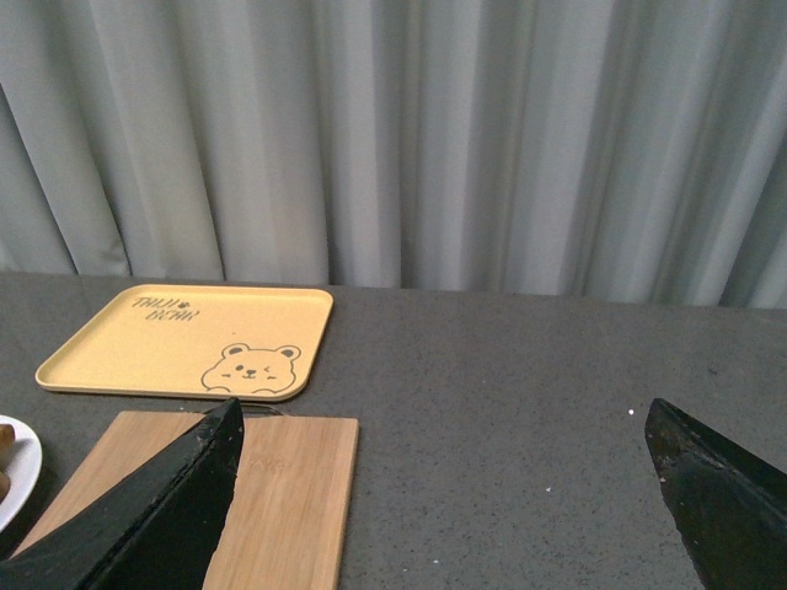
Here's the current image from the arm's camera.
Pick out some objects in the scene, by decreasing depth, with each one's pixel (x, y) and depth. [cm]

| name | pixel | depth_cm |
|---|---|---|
| gray curtain | [624, 150] | 65.0 |
| yellow tray | [262, 344] | 60.9 |
| brown food item | [6, 430] | 43.7 |
| white plate | [22, 462] | 41.8 |
| wooden cutting board | [284, 530] | 37.2 |

